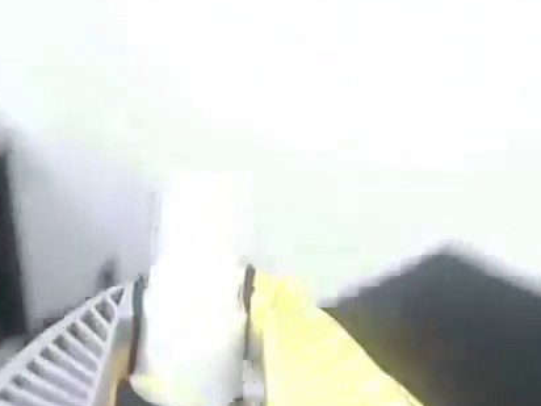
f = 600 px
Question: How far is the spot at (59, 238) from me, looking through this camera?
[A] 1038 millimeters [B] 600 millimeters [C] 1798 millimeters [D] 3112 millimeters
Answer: C

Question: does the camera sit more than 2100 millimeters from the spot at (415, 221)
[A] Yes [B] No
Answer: B

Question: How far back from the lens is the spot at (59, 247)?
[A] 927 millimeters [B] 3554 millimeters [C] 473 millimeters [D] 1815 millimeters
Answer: D

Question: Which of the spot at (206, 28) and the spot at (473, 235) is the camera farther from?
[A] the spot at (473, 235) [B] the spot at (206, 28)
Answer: B

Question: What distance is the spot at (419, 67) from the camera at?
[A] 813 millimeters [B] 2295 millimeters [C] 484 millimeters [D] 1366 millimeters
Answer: A

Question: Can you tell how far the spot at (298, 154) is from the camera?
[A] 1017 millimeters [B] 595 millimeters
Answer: A

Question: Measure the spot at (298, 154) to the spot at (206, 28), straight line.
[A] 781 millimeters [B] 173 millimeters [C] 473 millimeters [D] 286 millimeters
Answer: D

